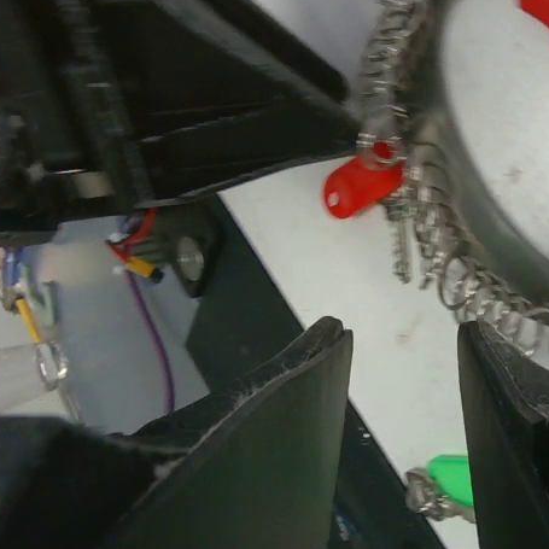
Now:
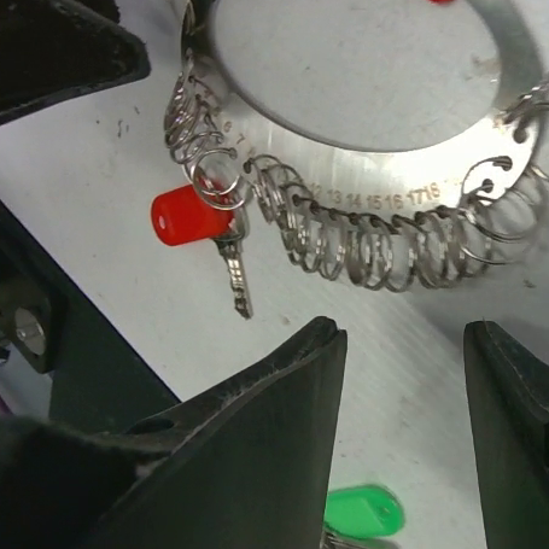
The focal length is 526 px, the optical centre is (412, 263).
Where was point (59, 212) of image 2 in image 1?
hidden
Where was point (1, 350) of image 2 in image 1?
[158, 271]
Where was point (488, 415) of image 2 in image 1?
on the gripper
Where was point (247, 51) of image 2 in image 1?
[454, 28]
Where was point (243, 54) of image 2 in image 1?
[448, 31]
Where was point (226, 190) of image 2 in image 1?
[401, 156]
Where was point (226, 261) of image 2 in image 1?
[391, 225]
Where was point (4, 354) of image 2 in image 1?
[159, 275]
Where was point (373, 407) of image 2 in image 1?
hidden
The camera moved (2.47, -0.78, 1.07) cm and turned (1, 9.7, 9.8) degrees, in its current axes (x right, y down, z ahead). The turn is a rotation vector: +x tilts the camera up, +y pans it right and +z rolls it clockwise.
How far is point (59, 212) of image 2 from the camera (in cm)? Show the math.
Match in image 1: hidden, so can't triangulate
Estimated depth: about 27.2 cm
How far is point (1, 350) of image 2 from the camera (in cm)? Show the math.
Match in image 1: (158, 271)
Lens distortion: too large to triangulate
Estimated depth: about 35.6 cm
